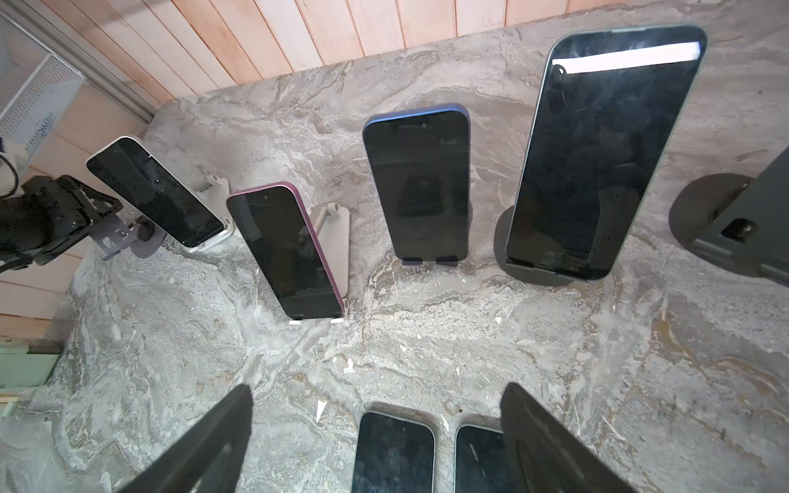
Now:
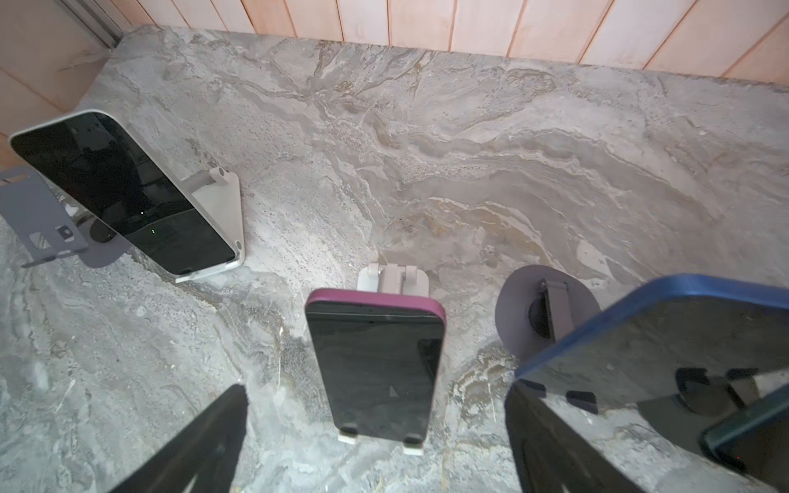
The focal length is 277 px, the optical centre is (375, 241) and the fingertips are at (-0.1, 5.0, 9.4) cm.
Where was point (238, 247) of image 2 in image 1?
[227, 222]
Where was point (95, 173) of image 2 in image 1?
[134, 180]
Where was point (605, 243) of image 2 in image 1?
[475, 157]
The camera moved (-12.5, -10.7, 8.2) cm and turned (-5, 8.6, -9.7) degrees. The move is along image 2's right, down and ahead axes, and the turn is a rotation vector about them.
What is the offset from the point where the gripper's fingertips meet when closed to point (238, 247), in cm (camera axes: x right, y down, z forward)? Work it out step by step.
Match in image 1: (227, 222)
Lens distortion: small
Without the rotation = (227, 222) rotated by (5, -8.6, 9.7) degrees = (174, 163)
Parallax in y = 163 − 247 = -84 px
Pixels from centre = 163 − 241 = -78 px
Depth = (focal length × move down − pixels from centre × move ahead) / parallax = (277 × (-10.7) − (-78) × 8.2) / (-84) = (-2963.9 − (-639.6)) / (-84) = -2324.3 / (-84) = 27.7 cm
Right of the camera ≈ -13.5 cm
Down from the camera ≈ 0.6 cm
Offset = (right, down, depth) − fingertips = (-13.5, 0.6, 27.7) − (-0.1, 5.0, 9.4) = (-13.4, -4.4, 18.3) cm
Between the fingers? no
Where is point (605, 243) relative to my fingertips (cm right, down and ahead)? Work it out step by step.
Match in image 1: (475, 157)
Lens distortion: small
Without the rotation = (475, 157) rotated by (5, -8.6, 9.7) degrees = (447, 149)
Parallax in x = 447 − 605 = -158 px
Pixels from centre = 447 − 375 = 72 px
Depth = (focal length × move right − pixels from centre × move ahead) / parallax = (277 × (-12.5) − 72 × 8.2) / (-158) = (-3462.5 − 590.4) / (-158) = -4052.9 / (-158) = 25.7 cm
Right of the camera ≈ 21.6 cm
Down from the camera ≈ 0.2 cm
Offset = (right, down, depth) − fingertips = (21.6, 0.2, 25.7) − (-0.1, 5.0, 9.4) = (21.7, -4.8, 16.3) cm
Between the fingers? no
